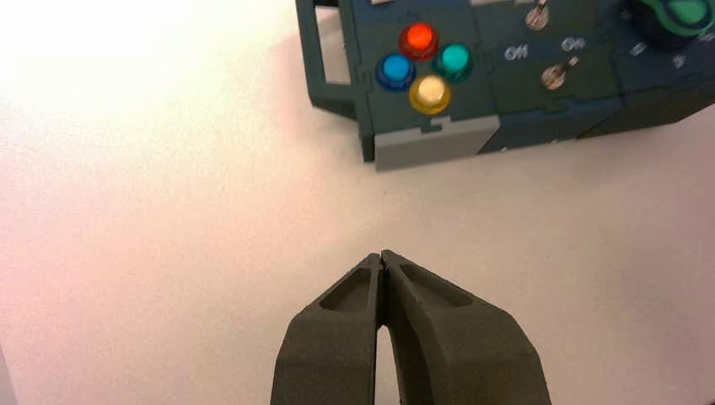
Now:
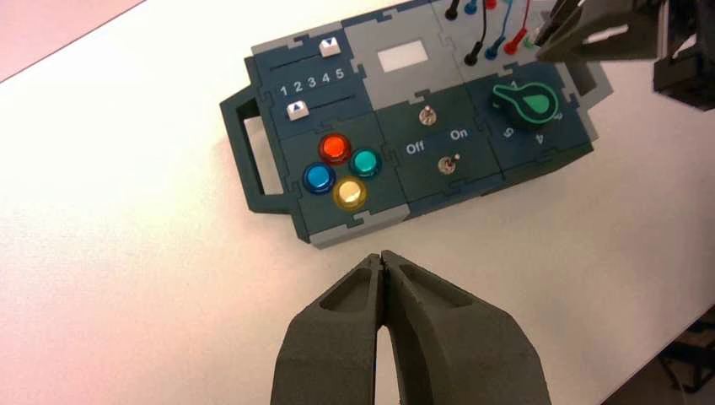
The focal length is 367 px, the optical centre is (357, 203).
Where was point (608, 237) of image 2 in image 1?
out of view
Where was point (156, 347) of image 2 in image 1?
[181, 250]
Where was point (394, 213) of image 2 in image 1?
[480, 125]
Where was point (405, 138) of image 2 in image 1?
[506, 41]
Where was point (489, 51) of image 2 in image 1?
out of view
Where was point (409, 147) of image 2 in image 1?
[508, 51]
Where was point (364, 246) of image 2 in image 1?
[427, 178]
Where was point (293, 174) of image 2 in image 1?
[366, 63]
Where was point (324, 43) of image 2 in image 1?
out of view
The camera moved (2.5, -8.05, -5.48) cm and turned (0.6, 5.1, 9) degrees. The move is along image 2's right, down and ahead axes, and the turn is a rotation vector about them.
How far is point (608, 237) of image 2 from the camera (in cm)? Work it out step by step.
Match in image 1: out of view, so can't triangulate
Depth ≈ 43.1 cm
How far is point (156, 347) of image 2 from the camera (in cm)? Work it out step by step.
Match in image 1: (181, 250)
Lens distortion: small
Corrected for the turn = (181, 250) rotated by (-0.6, -5.1, -9) degrees = (149, 287)
Disparity in y = 287 - 347 = -60 px
Pixels from centre = 287 - 203 = 84 px
Depth = (focal length * move down - pixels from centre * move ahead) / disparity = (367 * (-8.05) - 84 * (-5.48)) / (-60) = (-2954.35 - (-460.32)) / (-60) = -2494.03 / (-60) = 41.6 cm
